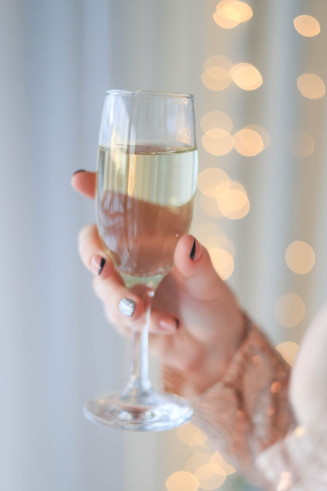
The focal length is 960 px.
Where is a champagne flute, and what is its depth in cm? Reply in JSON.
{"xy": [144, 230], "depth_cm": 52.1}
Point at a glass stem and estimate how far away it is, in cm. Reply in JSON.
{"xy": [139, 352], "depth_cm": 56.0}
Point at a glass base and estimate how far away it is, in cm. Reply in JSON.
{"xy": [138, 413], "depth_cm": 54.1}
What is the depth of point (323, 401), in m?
0.587
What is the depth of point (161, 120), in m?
0.517
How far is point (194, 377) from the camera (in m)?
0.653
